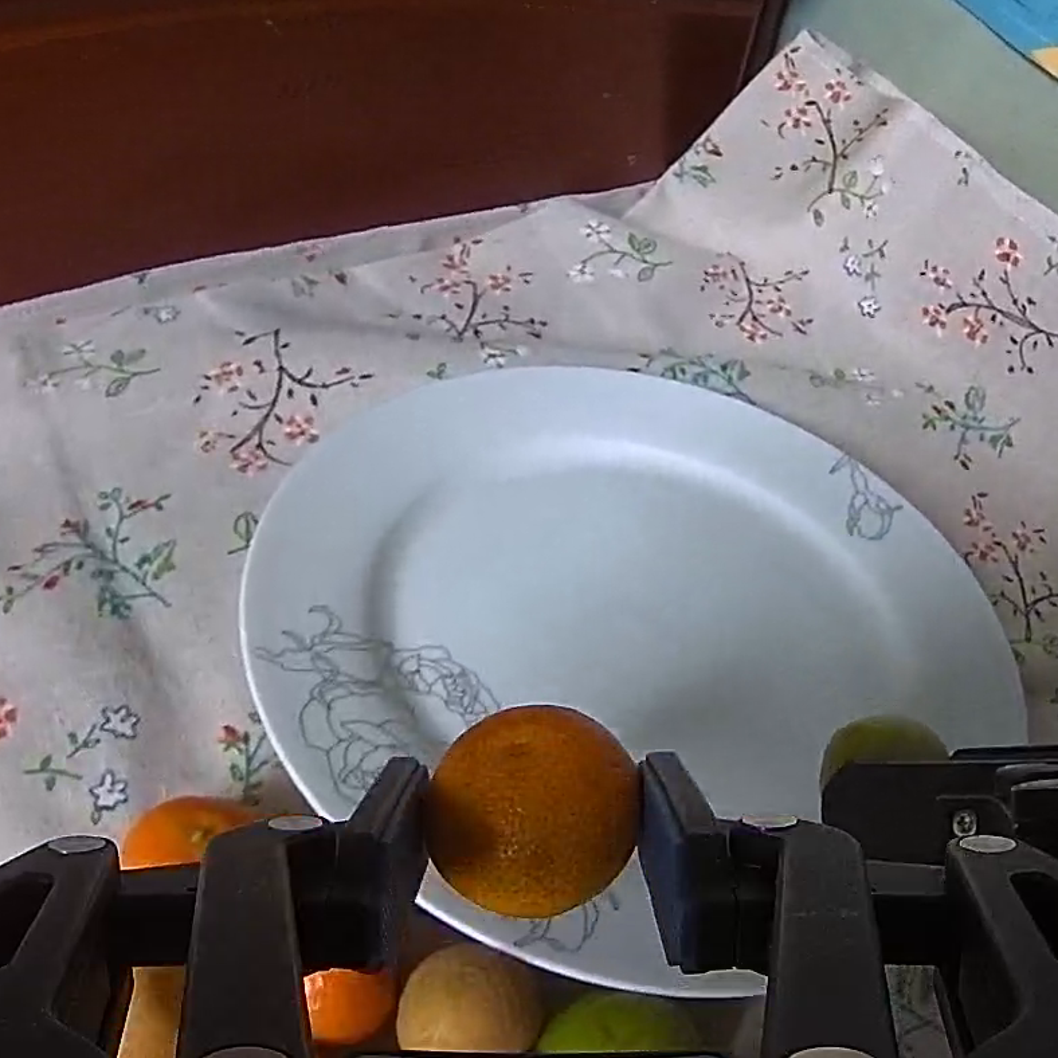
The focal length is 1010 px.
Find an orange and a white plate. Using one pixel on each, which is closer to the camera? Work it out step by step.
Orange: at (535, 800), depth: about 13.7 cm
White plate: at (661, 559), depth: about 28.1 cm
Depths: 13.7 < 28.1
Closer: orange
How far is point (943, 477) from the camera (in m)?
0.341
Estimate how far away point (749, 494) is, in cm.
30.5
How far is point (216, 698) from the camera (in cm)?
22.8
